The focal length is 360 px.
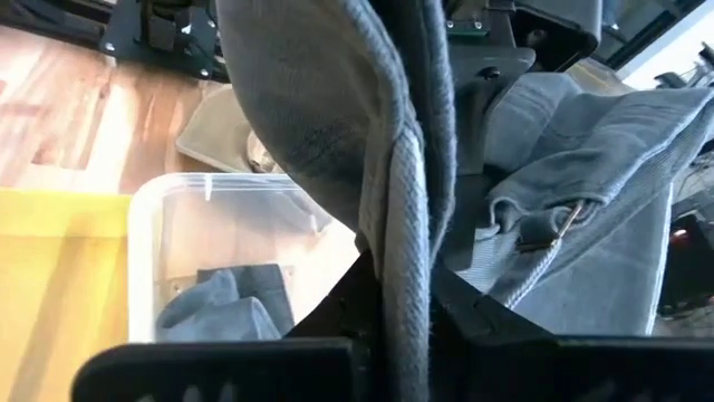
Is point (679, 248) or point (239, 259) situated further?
point (679, 248)

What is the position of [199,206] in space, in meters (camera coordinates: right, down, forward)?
(-0.132, 0.003, 0.291)

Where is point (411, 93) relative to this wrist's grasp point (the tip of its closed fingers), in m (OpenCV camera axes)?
(0.000, -0.043, -0.028)

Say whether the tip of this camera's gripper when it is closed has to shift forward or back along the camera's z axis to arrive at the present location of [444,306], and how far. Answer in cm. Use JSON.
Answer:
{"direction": "back", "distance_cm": 3.9}

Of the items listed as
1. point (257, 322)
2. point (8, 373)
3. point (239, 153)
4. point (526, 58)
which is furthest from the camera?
point (239, 153)

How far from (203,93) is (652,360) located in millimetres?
554

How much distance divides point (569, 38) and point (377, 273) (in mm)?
144

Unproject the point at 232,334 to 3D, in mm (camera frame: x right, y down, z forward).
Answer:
(-79, 81, 219)

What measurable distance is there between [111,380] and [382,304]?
1.89 inches

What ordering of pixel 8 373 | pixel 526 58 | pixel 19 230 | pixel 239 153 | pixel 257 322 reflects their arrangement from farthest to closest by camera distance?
pixel 239 153
pixel 19 230
pixel 8 373
pixel 257 322
pixel 526 58

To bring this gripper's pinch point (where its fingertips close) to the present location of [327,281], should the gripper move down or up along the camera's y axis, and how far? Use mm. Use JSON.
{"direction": "down", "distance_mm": 76}

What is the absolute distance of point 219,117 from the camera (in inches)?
19.02

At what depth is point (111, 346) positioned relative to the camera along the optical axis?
306 millimetres

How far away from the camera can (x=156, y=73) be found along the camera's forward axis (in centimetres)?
48.2

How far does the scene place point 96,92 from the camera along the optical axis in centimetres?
42.9

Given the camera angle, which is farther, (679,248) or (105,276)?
(679,248)

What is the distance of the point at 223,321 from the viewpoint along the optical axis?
0.725 feet

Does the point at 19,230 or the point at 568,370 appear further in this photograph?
the point at 19,230

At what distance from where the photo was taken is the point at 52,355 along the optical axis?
0.939 feet

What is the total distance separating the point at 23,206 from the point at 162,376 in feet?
1.256

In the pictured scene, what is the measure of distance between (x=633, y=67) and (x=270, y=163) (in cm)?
500.1

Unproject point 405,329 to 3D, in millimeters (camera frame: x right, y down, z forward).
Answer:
(8, 24, 67)

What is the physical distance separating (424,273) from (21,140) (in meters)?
0.469

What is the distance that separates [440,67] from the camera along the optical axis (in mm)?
79

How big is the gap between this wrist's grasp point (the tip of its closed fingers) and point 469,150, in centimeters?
5.2

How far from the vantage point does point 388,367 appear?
68 mm

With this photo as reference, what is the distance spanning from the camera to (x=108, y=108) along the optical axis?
42.5 centimetres
